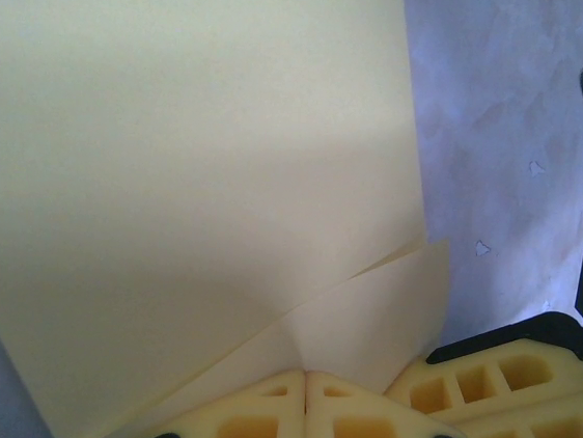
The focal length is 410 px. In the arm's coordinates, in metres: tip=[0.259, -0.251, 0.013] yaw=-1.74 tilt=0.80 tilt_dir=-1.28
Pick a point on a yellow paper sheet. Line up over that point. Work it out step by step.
Yellow paper sheet: at (198, 156)
Where the gripper would land: (299, 389)
Offset right in the picture ≈ -0.024 m
Offset up in the picture ≈ 0.052 m
Picture right, in the arm's axes = (cos(yaw), sin(yaw)) = (cos(-1.74), sin(-1.74)) = (-0.168, -0.986)
Picture up, in the arm's axes = (-sin(yaw), cos(yaw)) = (0.986, -0.168)
Move = offset right × picture right + offset up × picture up = -0.024 × (-0.168, -0.986) + 0.052 × (0.986, -0.168) = (0.055, 0.015) m
Goal = tip + move = (0.259, -0.251) + (0.055, 0.015) = (0.314, -0.236) m
Length of the move = √(0.055² + 0.015²) = 0.057 m
Lined up before the move (within 0.02 m)? 0.057 ≥ 0.02, so no
